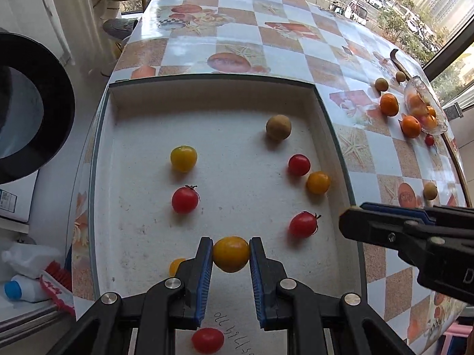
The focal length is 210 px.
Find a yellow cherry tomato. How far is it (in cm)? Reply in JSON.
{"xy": [231, 254], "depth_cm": 11.0}
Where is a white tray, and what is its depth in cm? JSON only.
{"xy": [215, 93], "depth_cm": 19.3}
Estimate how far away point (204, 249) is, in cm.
10.6
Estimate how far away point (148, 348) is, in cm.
4.5
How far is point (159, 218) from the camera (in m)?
0.161
